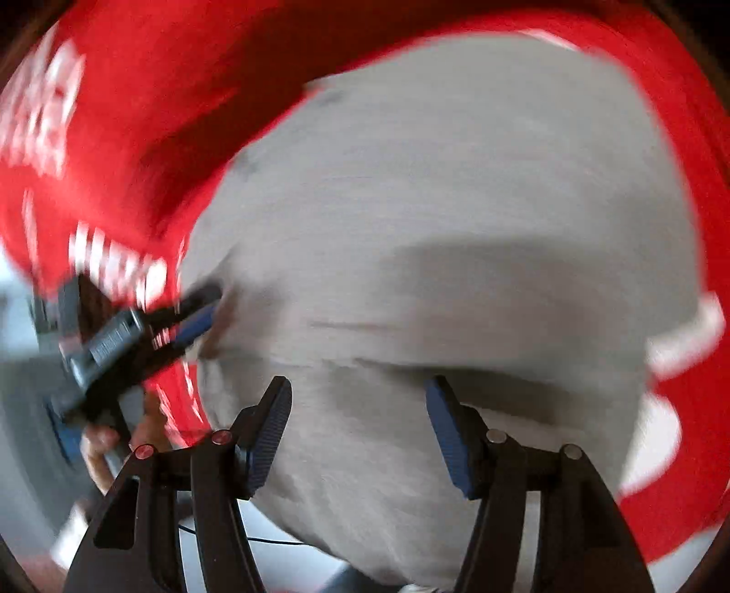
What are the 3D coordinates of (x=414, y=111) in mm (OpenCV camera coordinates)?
(33, -121, 139)

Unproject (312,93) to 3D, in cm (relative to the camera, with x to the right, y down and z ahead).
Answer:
(-4.2, -19.0, 19.2)

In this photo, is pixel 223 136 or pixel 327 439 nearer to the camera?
pixel 327 439

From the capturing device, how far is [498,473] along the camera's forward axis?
0.189 feet

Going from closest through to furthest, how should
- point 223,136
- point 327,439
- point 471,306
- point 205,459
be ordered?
point 205,459 < point 471,306 < point 327,439 < point 223,136

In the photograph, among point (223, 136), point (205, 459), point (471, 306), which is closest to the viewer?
point (205, 459)

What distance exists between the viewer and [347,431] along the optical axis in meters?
0.17

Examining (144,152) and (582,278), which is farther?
(144,152)

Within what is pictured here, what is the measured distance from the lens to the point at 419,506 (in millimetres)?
143

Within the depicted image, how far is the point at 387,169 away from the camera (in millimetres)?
153

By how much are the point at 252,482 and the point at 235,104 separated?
0.33m

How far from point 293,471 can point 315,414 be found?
7.7 cm

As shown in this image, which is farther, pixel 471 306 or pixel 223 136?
pixel 223 136

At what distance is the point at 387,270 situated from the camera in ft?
0.51

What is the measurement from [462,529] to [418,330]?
132 millimetres

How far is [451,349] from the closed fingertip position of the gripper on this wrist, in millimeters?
47

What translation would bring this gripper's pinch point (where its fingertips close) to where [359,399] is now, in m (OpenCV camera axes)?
(-0.002, 0.020, 0.038)

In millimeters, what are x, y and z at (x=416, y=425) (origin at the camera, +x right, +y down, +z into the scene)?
(31, 65, 144)

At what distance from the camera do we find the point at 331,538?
193 mm

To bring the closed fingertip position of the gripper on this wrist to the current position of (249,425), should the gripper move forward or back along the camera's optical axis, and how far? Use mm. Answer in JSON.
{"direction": "back", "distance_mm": 49}

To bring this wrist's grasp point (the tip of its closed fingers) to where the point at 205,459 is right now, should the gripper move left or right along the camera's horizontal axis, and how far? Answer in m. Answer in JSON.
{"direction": "left", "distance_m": 0.045}

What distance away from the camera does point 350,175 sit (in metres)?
0.17

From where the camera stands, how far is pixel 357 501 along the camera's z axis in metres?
0.17

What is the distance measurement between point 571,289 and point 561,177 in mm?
54

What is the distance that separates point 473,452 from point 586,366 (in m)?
0.07

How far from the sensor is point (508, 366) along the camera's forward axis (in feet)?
0.38

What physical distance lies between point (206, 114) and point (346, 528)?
0.43m
